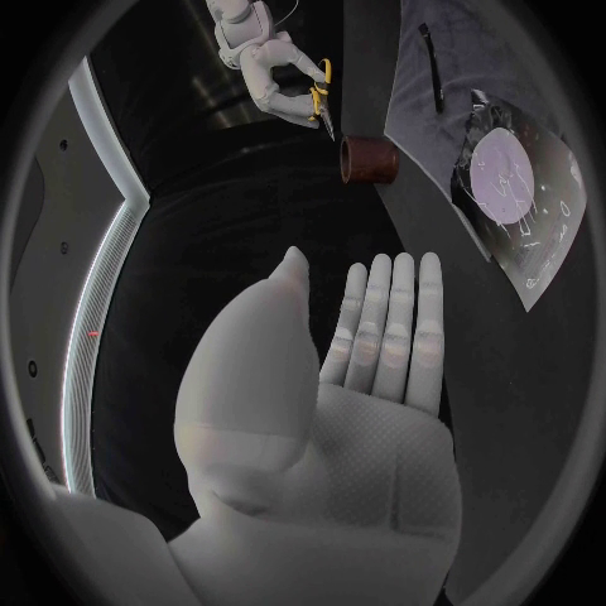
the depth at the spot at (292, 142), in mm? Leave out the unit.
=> 1049
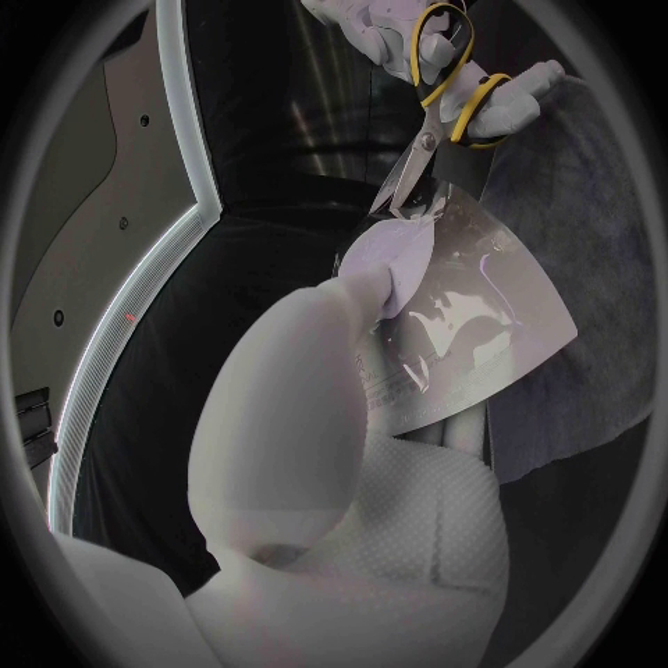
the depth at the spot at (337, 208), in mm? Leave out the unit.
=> 1229
